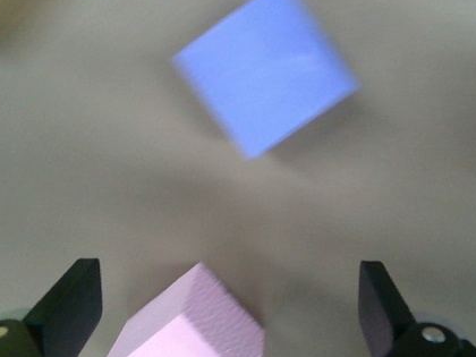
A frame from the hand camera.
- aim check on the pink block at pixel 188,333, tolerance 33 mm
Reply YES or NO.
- NO
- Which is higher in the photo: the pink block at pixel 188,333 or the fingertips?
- the fingertips
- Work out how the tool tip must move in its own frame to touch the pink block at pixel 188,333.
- 23 mm left, then 45 mm down, then 43 mm forward
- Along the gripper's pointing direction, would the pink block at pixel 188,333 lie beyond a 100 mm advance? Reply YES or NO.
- NO
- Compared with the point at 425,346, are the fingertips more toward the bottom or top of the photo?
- top
